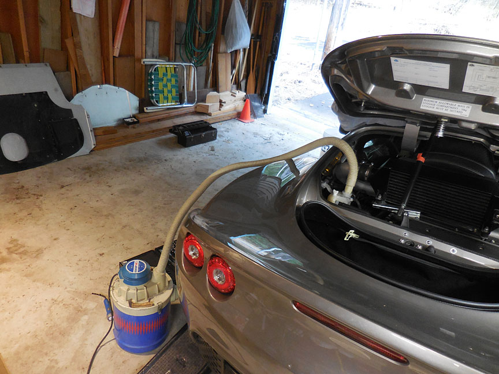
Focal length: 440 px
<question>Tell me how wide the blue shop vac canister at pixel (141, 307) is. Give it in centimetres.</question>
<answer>approximately 23.5 centimetres</answer>
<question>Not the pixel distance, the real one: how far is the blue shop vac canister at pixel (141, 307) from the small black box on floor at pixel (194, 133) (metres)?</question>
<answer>approximately 2.699 metres</answer>
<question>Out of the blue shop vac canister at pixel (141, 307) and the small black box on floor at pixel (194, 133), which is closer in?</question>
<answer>the blue shop vac canister</answer>
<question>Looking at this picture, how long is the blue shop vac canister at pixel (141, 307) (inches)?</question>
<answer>approximately 15.4 inches</answer>
